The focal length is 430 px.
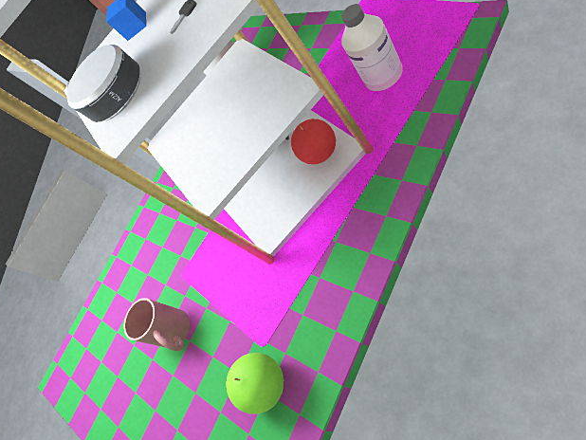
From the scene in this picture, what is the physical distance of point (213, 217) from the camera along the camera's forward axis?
0.567 m

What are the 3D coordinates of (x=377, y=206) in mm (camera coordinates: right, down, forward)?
(123, -20, 626)

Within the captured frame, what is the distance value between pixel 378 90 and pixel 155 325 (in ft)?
1.685

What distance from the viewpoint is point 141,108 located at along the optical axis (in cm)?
46.1

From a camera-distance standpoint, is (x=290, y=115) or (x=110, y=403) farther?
(x=110, y=403)

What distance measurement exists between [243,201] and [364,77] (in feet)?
0.942

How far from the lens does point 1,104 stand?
0.358 meters

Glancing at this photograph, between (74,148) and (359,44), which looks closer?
(74,148)

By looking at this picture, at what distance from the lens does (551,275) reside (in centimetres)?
123.9

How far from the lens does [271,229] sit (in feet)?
2.275

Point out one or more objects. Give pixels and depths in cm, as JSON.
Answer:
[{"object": "bottle", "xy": [370, 48], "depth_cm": 63.4}, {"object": "block", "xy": [126, 16], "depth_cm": 51.9}, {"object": "key", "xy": [184, 13], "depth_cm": 49.0}, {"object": "can", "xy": [103, 83], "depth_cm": 45.2}]

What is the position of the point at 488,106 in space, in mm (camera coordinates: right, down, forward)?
(705, -408, 1553)

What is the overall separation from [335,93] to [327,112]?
0.191 metres

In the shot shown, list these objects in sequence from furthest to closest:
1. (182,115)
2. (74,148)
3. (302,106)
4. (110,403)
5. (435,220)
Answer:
1. (435,220)
2. (110,403)
3. (182,115)
4. (302,106)
5. (74,148)

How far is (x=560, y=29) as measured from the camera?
1530mm

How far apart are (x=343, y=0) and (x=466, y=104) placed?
1.832 meters

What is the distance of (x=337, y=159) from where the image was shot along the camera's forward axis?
68.3cm

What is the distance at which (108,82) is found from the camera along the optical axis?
453mm
